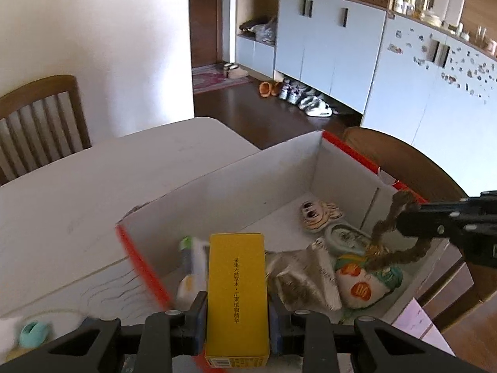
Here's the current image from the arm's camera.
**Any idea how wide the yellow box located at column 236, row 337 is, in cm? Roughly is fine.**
About 3cm

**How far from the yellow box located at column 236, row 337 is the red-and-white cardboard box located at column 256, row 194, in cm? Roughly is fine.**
About 24cm

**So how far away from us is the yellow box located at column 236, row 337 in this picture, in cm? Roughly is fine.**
About 12cm

